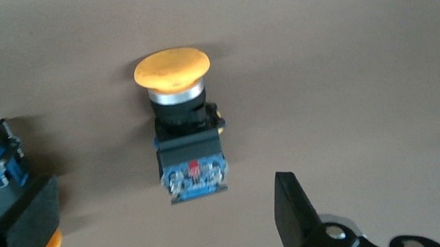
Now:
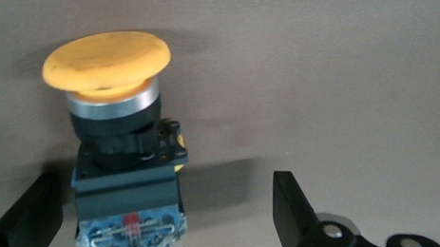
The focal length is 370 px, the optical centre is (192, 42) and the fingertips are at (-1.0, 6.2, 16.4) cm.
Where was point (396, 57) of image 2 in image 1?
[360, 46]
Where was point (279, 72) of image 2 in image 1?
[280, 65]
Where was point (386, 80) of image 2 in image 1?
[354, 62]
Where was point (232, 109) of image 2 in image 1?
[250, 92]
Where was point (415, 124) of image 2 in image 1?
[380, 92]
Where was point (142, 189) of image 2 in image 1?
[199, 145]
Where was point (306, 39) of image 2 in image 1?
[295, 41]
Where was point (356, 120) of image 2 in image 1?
[336, 92]
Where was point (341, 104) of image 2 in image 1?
[324, 82]
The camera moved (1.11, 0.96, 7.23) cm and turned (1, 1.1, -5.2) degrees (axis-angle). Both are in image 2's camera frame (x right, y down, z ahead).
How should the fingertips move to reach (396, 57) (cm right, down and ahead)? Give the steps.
Match in image 1: (360, 46)
Lens distortion: small
With the camera's turn undone = (360, 46) rotated by (-1, -1.1, 5.2) degrees = (350, 67)
Disparity in x = 350 - 396 = -46 px
Pixels from centre = 350 - 192 = 158 px
Depth = (focal length * move right - pixels from centre * move ahead) / disparity = (370 * 1.11 - 158 * 7.23) / (-46) = (410.7 - 1142.34) / (-46) = -731.64 / (-46) = 15.9 cm
Right of the camera = (x - centre x) * depth / focal length = (396 - 192) * 15.9 / 370 = 8.8 cm
Down from the camera = (y - centre y) * depth / focal length = (57 - 42) * 15.9 / 370 = 0.6 cm
Offset = (right, down, depth) - fingertips = (8.8, 0.6, 15.9) - (-1.0, 6.2, 16.4) = (9.8, -5.6, -0.5) cm
Between the fingers? no
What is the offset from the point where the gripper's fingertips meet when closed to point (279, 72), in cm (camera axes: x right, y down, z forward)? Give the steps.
Match in image 1: (280, 65)
Lens distortion: small
With the camera's turn undone = (280, 65) rotated by (-1, -1.1, 5.2) degrees = (270, 79)
Disparity in x = 270 - 279 = -9 px, too small to triangulate
Depth: about 14.8 cm
Right of the camera = (x - centre x) * depth / focal length = (279 - 192) * 14.8 / 370 = 3.5 cm
Down from the camera = (y - centre y) * depth / focal length = (72 - 42) * 14.8 / 370 = 1.2 cm
Offset = (right, down, depth) - fingertips = (3.5, 1.2, 14.8) - (-1.0, 6.2, 16.4) = (4.5, -5.0, -1.6) cm
Between the fingers? no
